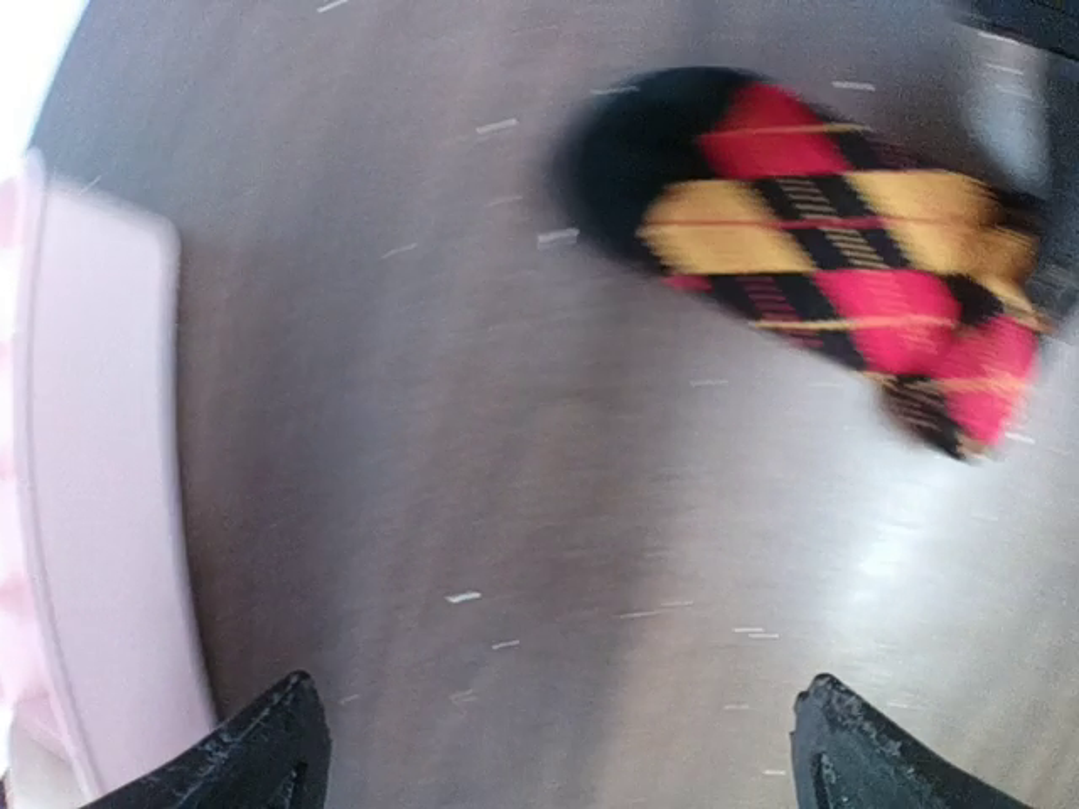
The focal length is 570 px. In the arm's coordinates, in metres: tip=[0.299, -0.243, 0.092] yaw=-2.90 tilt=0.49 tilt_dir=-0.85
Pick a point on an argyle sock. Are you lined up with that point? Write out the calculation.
Argyle sock: pixel (867, 253)
Where the gripper would land: (621, 591)
Offset right in the picture ≈ 0.076 m
Offset up in the picture ≈ 0.105 m
Picture right, in the arm's axes = (cos(yaw), sin(yaw)) = (cos(-2.90), sin(-2.90)) = (-0.971, -0.239)
Picture up, in the arm's axes = (-sin(yaw), cos(yaw)) = (0.239, -0.971)
Move = offset right × picture right + offset up × picture up = 0.076 × (-0.971, -0.239) + 0.105 × (0.239, -0.971) = (-0.049, -0.120) m
New position = tip + move = (0.299, -0.243) + (-0.049, -0.120) = (0.250, -0.363) m
Length of the move = √((-0.049)² + (-0.120)²) = 0.130 m
Lined up (within 0.02 m)? 0.130 ≥ 0.02, so no
